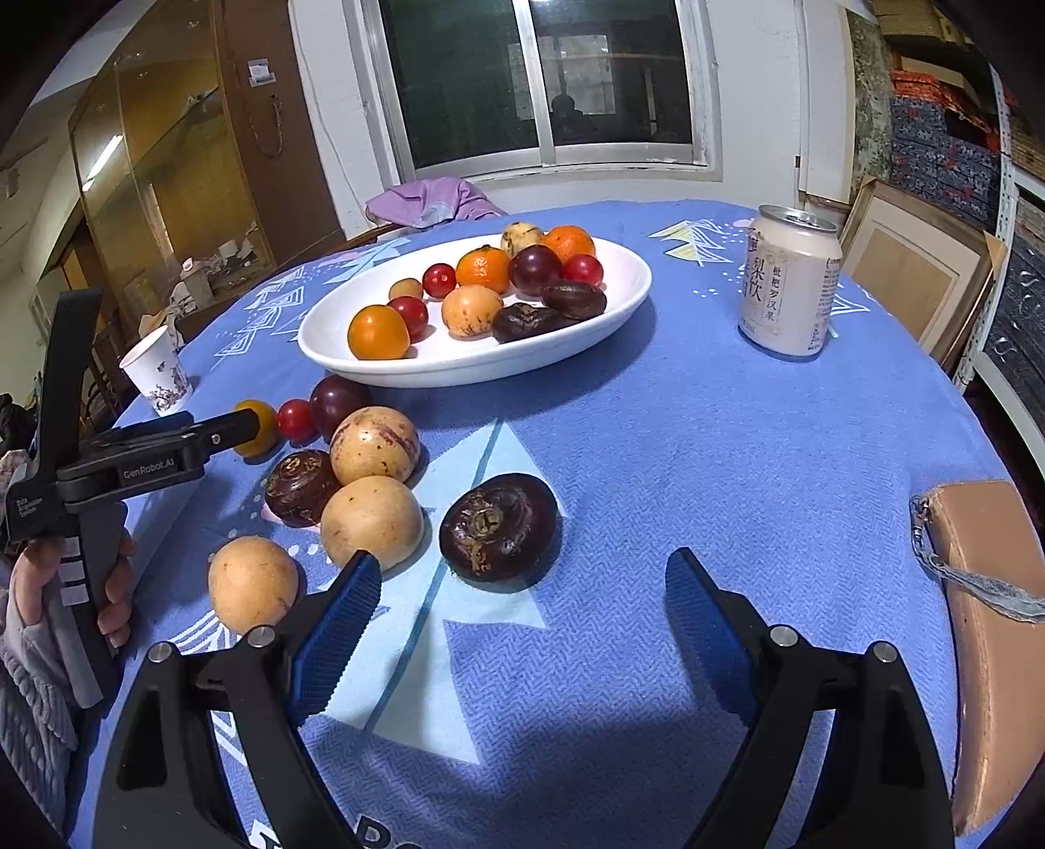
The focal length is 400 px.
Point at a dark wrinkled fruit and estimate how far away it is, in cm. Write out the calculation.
Position in the image: (498, 531)
Opposite edges: (448, 561), (554, 497)
Size in the image = √((554 − 448)² + (561 − 497)²) = 124 px
Actual size ≈ 4.6 cm
Distance = focal length × actual size / size in the image = 400 × 4.6 / 124 = 14.8 cm
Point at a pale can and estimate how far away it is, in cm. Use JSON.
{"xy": [792, 266], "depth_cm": 17.6}
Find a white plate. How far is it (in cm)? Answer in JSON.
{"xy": [441, 360], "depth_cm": 17.8}
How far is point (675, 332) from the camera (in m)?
0.25
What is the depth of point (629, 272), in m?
0.27
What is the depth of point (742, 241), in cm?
35.8
